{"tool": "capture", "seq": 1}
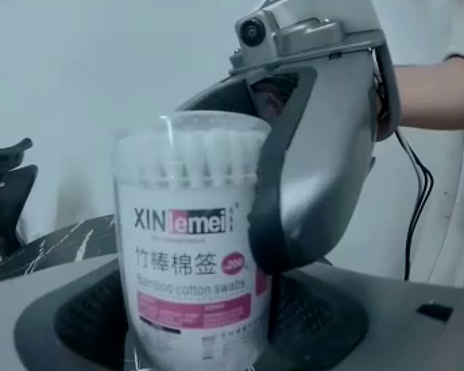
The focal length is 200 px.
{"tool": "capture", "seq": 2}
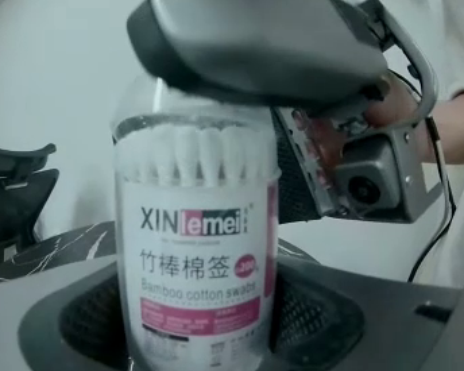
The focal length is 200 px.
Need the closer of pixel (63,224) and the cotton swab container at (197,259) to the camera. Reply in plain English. In this photo, of pixel (63,224) and the cotton swab container at (197,259), the one closer to the camera is the cotton swab container at (197,259).
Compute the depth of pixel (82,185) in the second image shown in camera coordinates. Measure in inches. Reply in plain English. The z-distance from the camera to pixel (82,185) in the second image shown is 35.9 inches.
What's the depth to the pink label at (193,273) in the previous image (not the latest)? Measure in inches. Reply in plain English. By my estimate, the pink label at (193,273) in the previous image (not the latest) is 2.4 inches from the camera.
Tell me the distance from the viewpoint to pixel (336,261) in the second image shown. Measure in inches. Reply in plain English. Relative to the camera, pixel (336,261) in the second image shown sits at a depth of 30.0 inches.
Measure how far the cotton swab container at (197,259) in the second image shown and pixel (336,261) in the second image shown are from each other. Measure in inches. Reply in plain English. The distance of the cotton swab container at (197,259) in the second image shown from pixel (336,261) in the second image shown is about 33.9 inches.
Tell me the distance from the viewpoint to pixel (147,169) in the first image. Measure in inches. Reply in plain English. The camera is separated from pixel (147,169) in the first image by 2.3 inches.
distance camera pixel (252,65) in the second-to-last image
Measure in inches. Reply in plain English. Pixel (252,65) in the second-to-last image is at a depth of 5.1 inches.
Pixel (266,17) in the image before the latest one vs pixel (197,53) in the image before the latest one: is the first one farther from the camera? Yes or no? No.
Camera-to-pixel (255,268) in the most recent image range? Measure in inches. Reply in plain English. Pixel (255,268) in the most recent image has a depth from the camera of 2.7 inches.
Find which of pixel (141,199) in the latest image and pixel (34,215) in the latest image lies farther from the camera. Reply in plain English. For pixel (141,199) in the latest image versus pixel (34,215) in the latest image, the deeper object is pixel (34,215) in the latest image.
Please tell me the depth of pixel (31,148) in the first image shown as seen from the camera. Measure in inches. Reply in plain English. Relative to the camera, pixel (31,148) in the first image shown sits at a depth of 30.7 inches.
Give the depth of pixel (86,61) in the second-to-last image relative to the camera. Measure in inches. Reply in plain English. The z-distance from the camera to pixel (86,61) in the second-to-last image is 25.5 inches.
